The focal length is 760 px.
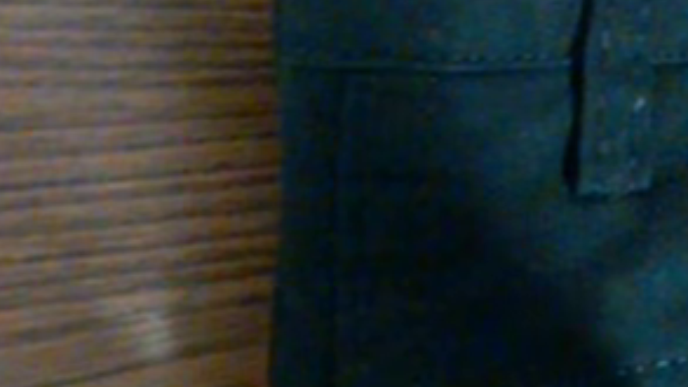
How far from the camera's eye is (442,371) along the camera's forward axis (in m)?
0.11

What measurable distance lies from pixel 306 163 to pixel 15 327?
0.04 m

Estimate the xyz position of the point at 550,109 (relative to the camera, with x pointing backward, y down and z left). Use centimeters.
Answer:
(-11.6, -1.3, -3.2)

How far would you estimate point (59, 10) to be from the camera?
0.10 metres

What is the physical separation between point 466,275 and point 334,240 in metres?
0.02

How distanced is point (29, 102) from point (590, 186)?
0.259 feet

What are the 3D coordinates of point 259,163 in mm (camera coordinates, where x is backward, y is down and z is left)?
(-109, -4, 11)

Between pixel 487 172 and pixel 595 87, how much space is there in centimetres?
2.3

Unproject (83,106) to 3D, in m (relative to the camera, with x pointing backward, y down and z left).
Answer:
(-0.100, -0.010, 0.031)

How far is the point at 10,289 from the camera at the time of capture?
0.319 ft

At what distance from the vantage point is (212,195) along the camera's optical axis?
106mm

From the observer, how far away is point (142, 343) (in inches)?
4.04

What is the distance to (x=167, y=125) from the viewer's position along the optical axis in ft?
0.34

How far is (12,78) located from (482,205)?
0.205 feet

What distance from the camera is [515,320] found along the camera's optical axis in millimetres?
115

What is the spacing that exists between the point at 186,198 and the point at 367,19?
34 millimetres

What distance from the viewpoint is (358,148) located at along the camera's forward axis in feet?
0.35

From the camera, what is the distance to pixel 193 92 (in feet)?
0.35
